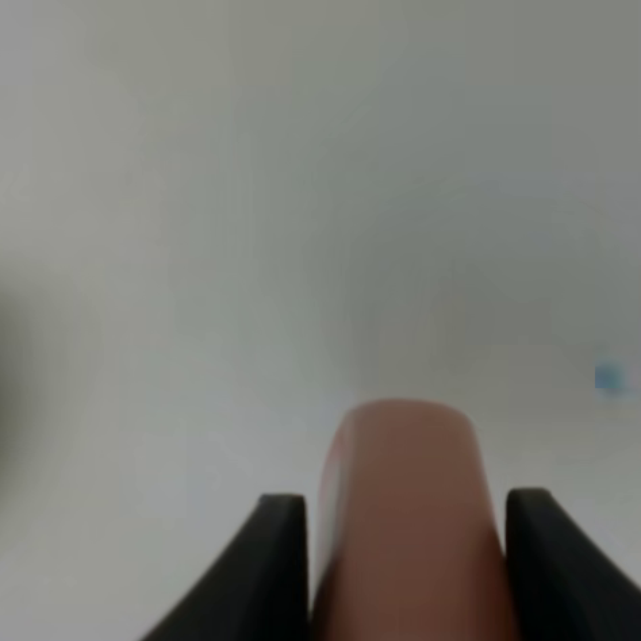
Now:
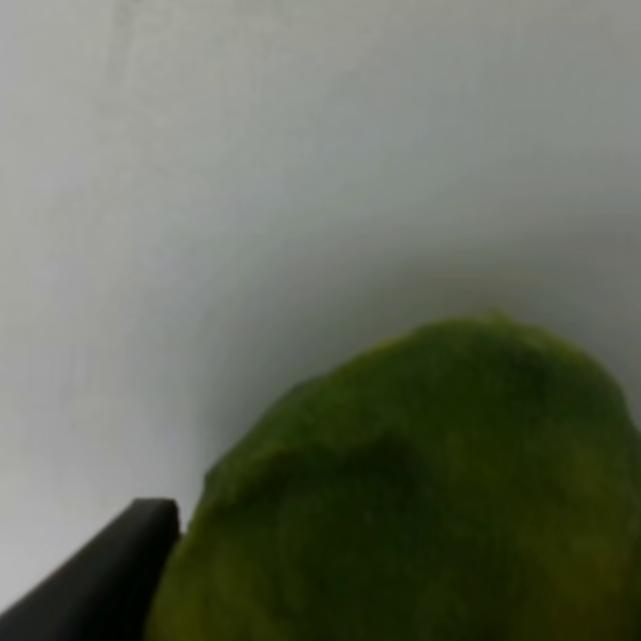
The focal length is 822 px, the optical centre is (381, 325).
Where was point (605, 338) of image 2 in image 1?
out of view
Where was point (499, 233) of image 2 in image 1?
out of view
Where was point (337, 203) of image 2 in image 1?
out of view
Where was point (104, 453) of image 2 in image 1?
out of view
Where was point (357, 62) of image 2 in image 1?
out of view
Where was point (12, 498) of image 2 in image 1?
out of view
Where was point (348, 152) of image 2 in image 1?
out of view
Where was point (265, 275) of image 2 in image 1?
out of view
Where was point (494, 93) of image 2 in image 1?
out of view
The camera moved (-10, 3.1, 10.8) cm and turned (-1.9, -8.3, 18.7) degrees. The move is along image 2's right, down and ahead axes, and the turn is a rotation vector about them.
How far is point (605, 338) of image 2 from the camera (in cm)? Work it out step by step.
In image 1: out of view, so can't triangulate
Depth by eye ≈ 12.2 cm
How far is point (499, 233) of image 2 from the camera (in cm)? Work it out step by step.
In image 1: out of view, so can't triangulate
Depth by eye ≈ 11.9 cm
